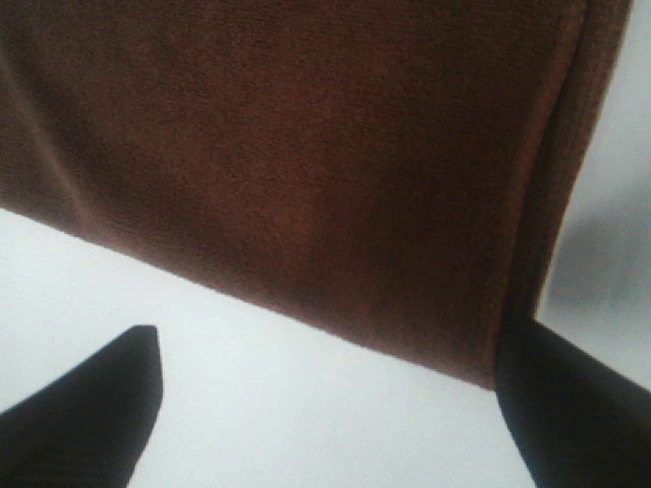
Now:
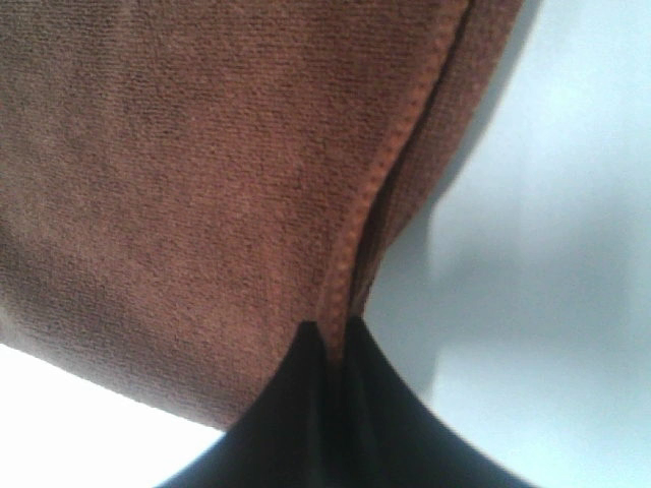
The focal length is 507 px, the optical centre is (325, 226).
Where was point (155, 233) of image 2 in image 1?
[235, 137]
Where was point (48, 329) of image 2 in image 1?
[129, 221]
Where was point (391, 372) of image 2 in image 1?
on the gripper
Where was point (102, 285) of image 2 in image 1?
[181, 184]
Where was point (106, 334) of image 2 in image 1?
[182, 228]
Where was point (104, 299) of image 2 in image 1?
[182, 197]
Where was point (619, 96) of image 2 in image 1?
out of view
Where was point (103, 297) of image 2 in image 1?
[181, 195]
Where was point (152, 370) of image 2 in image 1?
[223, 260]
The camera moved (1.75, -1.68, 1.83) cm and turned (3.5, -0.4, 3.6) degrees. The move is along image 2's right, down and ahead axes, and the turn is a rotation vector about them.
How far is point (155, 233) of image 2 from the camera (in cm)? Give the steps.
In image 1: (235, 137)
Lens distortion: small
Corrected for the turn = (235, 137) rotated by (-3.5, 0.4, -3.6) degrees = (235, 174)
Shift in x = 235 - 155 = 80 px
Pixels from centre = 235 - 325 = -90 px
Depth = (focal length * move right - pixels from centre * move ahead) / shift = (507 * 1.75 - (-90) * 1.83) / 80 = (887.25 - (-164.7)) / 80 = 1051.95 / 80 = 13.1 cm
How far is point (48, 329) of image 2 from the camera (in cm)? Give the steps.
In image 1: (129, 221)
Lens distortion: small
Corrected for the turn = (129, 221) rotated by (-3.5, 0.4, -3.6) degrees = (134, 264)
Shift in x = 134 - 48 = 86 px
Pixels from centre = 134 - 325 = -191 px
Depth = (focal length * move right - pixels from centre * move ahead) / shift = (507 * 1.75 - (-191) * 1.83) / 86 = (887.25 - (-349.53)) / 86 = 1236.78 / 86 = 14.4 cm
